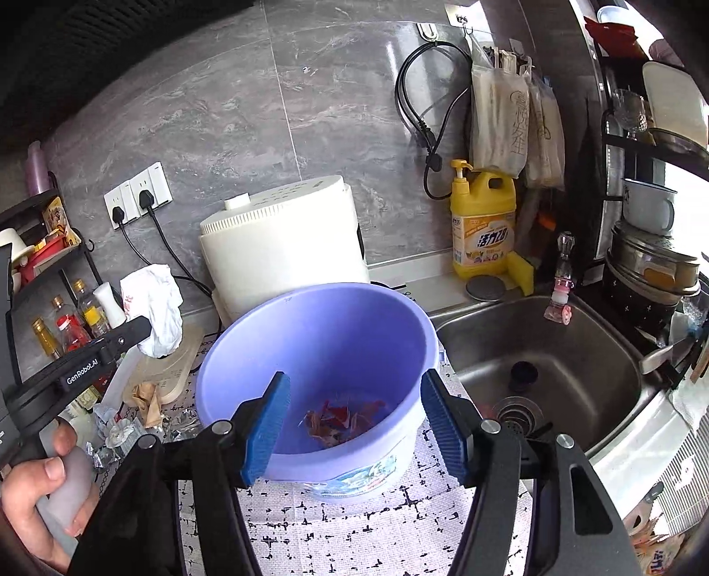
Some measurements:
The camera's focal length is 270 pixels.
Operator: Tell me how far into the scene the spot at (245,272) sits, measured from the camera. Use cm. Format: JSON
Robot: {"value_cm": 29.1}
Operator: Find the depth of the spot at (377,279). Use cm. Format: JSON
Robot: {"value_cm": 57.1}
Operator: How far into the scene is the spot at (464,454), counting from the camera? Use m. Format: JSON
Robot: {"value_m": 0.068}
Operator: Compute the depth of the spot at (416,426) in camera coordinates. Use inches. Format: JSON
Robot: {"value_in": 5.9}
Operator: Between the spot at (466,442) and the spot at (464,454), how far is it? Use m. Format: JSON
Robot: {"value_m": 0.004}
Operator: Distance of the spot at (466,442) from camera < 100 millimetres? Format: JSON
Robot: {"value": true}
